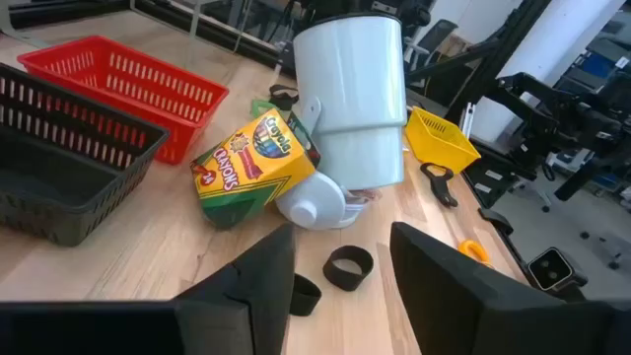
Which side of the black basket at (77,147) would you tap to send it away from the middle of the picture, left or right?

right

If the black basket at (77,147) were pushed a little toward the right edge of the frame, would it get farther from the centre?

no

